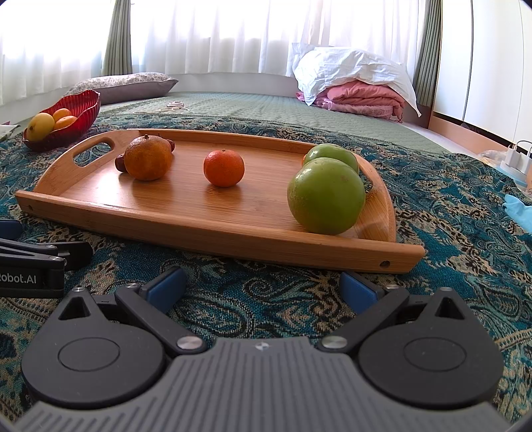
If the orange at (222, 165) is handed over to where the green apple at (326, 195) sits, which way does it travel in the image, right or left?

right

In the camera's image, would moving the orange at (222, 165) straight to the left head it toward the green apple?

no

